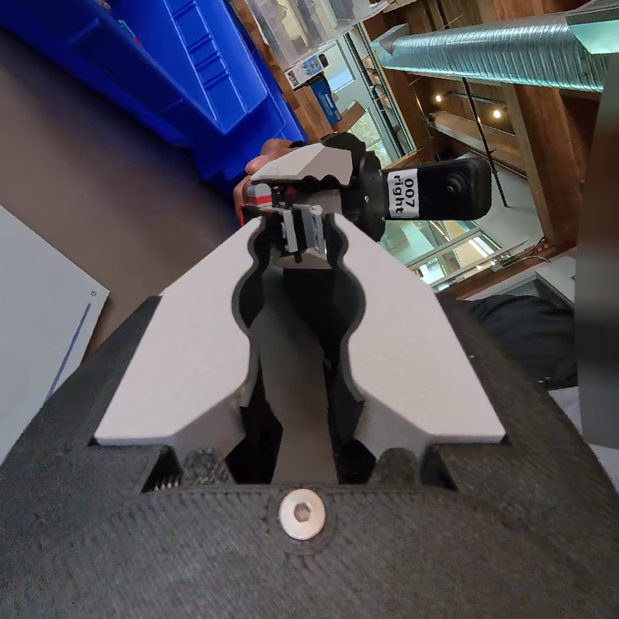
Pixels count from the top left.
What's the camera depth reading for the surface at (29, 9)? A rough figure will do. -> 17cm.
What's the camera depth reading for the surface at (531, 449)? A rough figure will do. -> 7cm.
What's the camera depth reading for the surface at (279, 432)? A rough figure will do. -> 28cm.
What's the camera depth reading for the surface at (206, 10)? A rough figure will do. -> 33cm.
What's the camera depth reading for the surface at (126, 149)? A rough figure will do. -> 25cm.
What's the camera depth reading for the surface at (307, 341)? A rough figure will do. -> 46cm.
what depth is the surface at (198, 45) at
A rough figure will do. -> 32cm.
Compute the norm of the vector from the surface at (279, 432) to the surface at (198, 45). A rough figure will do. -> 35cm.
